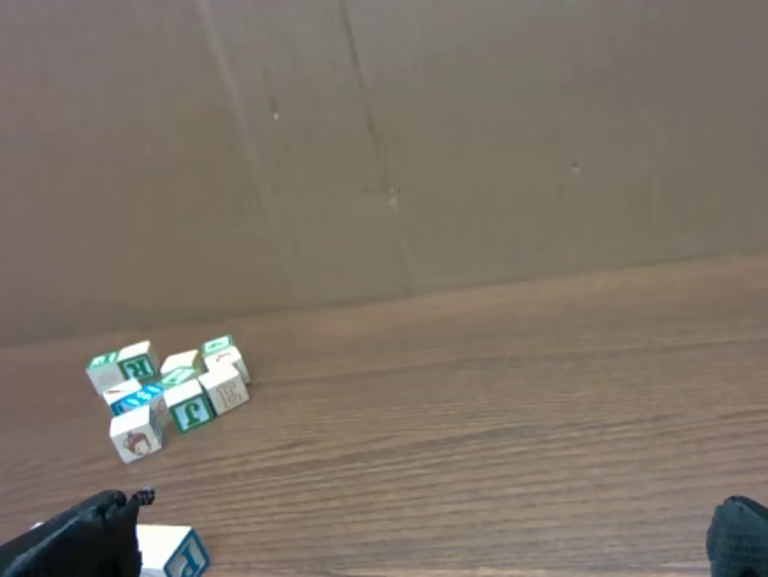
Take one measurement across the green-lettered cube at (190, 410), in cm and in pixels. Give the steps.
Physical size ≈ 4.0 cm
Edges: (179, 384), (197, 426)
Size in the image = √((197 - 179)² + (426 - 384)²) = 46 px
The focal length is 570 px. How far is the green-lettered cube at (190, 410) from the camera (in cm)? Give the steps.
Distance from the camera = focal length × physical size / size in the image = 570 × 4.0 / 46 = 49.6 cm
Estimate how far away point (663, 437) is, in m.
0.363
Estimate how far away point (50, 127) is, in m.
0.651
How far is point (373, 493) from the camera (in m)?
0.373
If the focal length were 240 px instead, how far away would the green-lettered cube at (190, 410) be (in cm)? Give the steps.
Distance from the camera = focal length × physical size / size in the image = 240 × 4.0 / 46 = 20.9 cm
